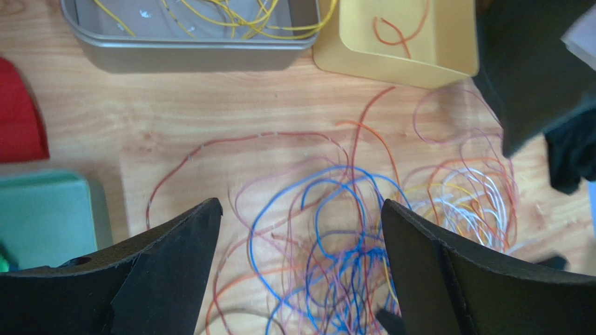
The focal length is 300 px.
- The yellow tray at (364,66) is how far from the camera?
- The z-distance from the camera to the yellow tray at (364,66) is 12.1 inches.
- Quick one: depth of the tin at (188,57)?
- The tin at (188,57) appears at a camera distance of 9.5 inches.
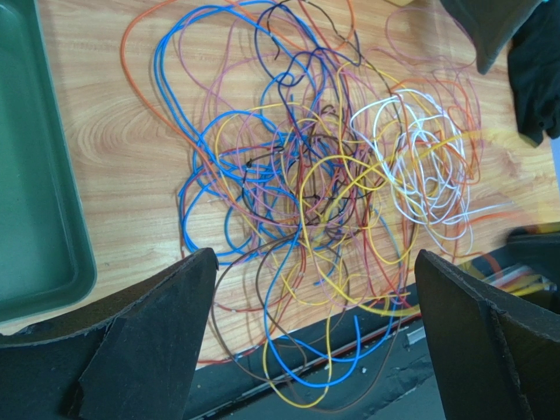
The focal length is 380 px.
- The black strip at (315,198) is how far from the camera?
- The z-distance from the camera to the black strip at (315,198) is 13.1 inches.
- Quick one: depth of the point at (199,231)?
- The point at (199,231) appears at a camera distance of 11.3 inches.
